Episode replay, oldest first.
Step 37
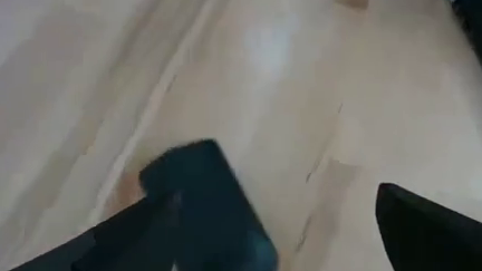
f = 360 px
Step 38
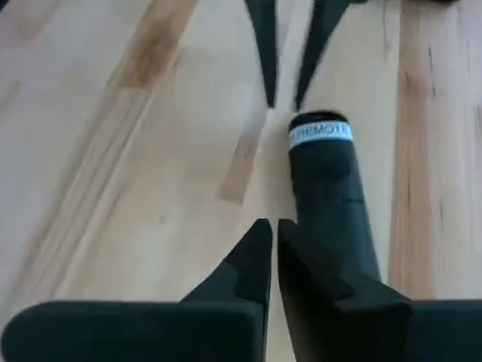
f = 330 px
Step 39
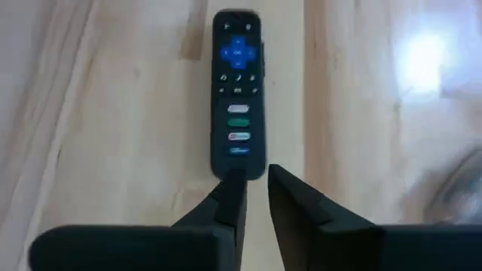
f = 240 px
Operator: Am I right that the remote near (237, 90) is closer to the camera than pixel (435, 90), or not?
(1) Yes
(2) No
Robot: 1
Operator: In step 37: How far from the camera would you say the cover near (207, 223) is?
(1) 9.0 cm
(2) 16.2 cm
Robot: 2
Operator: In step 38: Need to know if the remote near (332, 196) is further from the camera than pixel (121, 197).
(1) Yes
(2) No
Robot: 2
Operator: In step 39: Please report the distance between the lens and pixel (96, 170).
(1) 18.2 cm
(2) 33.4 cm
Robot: 1
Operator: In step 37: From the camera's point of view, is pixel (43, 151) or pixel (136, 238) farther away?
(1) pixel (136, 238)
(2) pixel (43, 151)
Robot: 2
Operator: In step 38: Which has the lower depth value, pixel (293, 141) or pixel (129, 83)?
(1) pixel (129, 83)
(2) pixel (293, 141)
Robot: 2
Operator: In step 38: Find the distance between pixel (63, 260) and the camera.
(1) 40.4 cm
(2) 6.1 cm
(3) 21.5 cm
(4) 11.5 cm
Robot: 3
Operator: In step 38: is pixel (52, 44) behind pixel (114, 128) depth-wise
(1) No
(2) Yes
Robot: 2
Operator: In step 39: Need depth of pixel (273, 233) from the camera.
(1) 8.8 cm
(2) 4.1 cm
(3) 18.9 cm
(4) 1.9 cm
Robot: 3
